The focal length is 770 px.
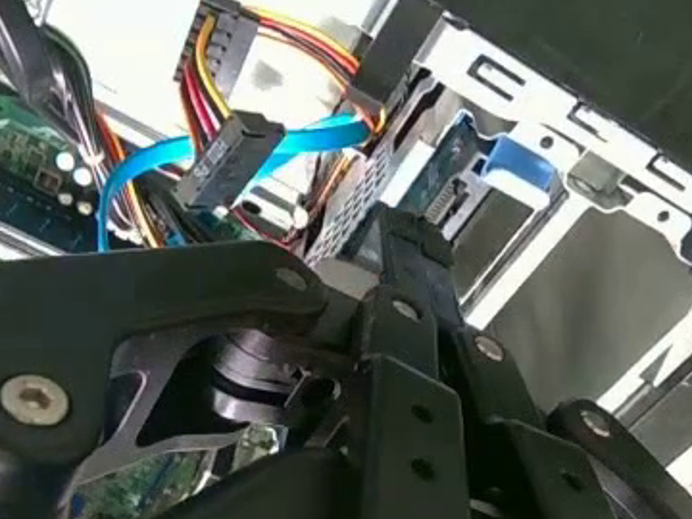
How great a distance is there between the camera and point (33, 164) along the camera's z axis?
343 mm

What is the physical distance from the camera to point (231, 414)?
10.7 centimetres

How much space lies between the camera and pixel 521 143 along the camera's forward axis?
0.18 m

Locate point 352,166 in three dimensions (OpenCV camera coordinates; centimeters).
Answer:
(0.2, -3.3, 27.1)

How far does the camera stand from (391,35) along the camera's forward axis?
0.16 meters

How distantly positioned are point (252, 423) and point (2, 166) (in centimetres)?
28.2

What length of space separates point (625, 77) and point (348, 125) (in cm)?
10.3

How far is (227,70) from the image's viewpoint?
0.20 m

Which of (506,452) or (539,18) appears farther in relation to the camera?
(539,18)

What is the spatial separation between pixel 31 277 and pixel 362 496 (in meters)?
0.04

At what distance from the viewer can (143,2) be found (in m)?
0.32

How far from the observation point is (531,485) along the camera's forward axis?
91 millimetres

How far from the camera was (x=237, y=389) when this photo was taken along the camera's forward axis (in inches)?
4.24

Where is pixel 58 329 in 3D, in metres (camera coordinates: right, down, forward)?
(-0.030, 0.007, 0.080)

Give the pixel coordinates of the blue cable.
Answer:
(304, 139)

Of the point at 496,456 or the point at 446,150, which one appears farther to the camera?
the point at 446,150

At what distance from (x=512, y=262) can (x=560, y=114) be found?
49mm

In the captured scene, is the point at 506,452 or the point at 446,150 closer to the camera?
the point at 506,452
